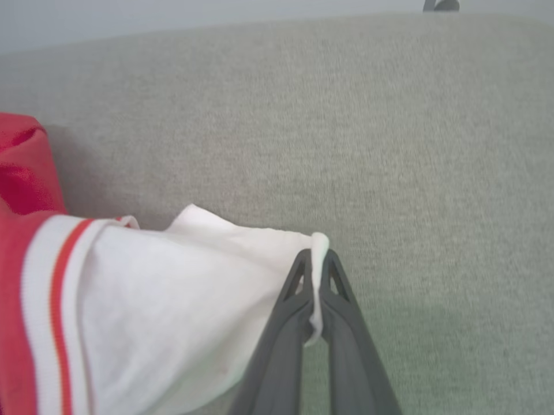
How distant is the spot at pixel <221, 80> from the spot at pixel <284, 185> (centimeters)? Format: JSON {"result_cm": 11.7}
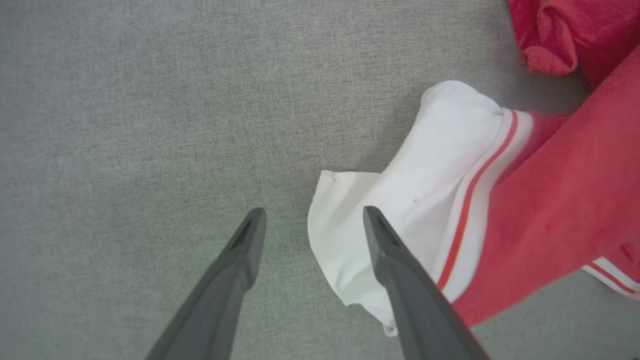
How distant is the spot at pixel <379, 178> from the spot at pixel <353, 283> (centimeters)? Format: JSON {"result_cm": 5.9}
